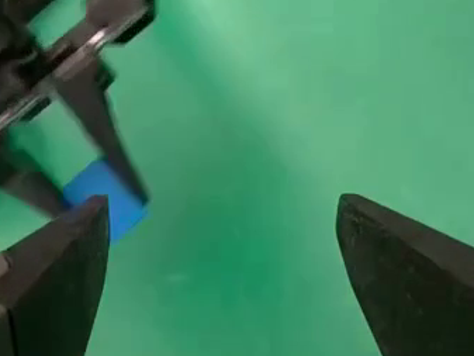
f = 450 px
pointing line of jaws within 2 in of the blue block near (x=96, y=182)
No.
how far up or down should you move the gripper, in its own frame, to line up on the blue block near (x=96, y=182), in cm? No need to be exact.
5 cm down.
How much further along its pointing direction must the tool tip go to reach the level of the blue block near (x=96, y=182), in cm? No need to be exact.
12 cm.
